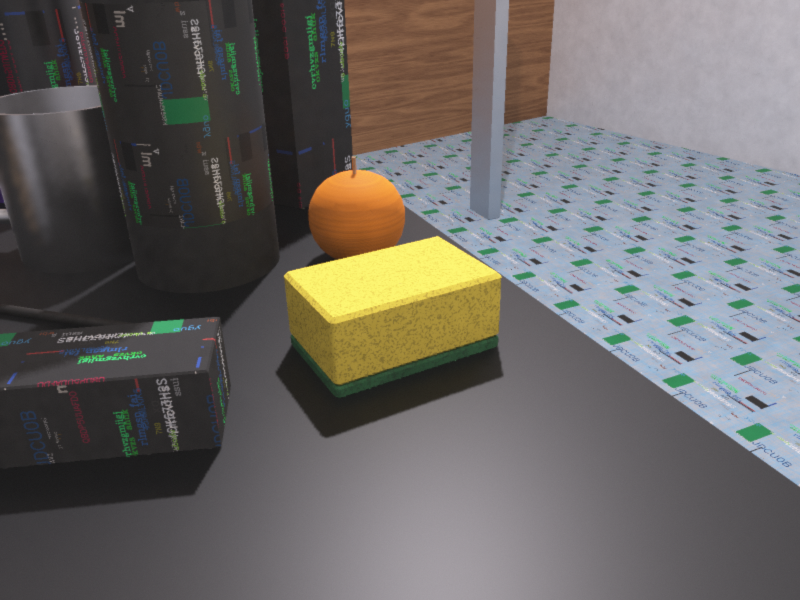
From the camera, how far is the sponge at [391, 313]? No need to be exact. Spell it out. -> three hundred five millimetres
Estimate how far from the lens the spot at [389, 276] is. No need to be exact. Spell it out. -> three hundred twenty-eight millimetres
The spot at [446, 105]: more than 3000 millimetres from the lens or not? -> yes
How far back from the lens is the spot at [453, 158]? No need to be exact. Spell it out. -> three thousand six hundred sixty-nine millimetres
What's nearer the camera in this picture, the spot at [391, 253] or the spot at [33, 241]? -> the spot at [391, 253]
